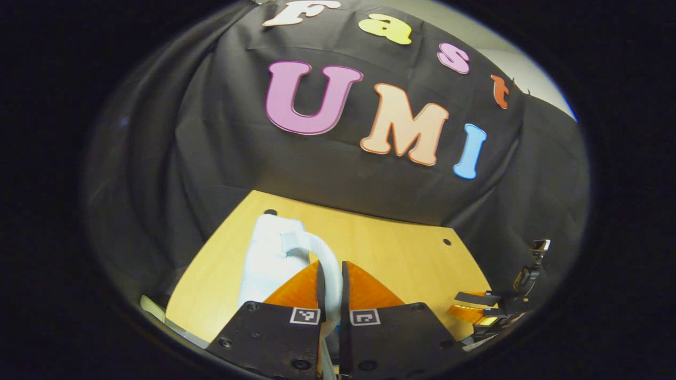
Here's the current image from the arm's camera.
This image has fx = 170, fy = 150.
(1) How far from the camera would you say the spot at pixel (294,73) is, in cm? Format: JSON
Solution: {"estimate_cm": 42.8}
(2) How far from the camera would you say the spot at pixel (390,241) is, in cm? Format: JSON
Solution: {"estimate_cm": 62.7}
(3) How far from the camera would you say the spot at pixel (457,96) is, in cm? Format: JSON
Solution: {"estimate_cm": 45.0}
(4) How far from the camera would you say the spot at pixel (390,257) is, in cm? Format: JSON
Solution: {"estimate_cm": 54.9}
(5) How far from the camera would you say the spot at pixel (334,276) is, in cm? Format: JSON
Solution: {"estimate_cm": 10.6}
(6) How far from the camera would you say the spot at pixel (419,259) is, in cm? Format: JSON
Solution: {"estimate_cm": 56.1}
